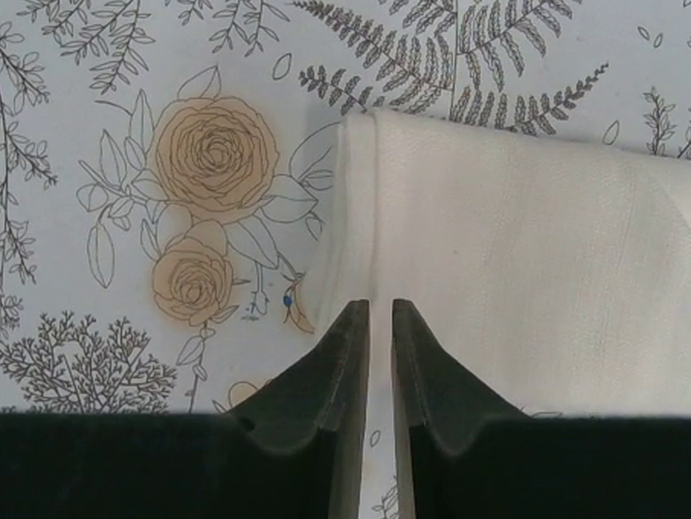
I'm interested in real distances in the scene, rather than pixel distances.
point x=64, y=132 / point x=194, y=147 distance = 41 mm.
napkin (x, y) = x=537, y=278
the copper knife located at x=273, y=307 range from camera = Not visible.
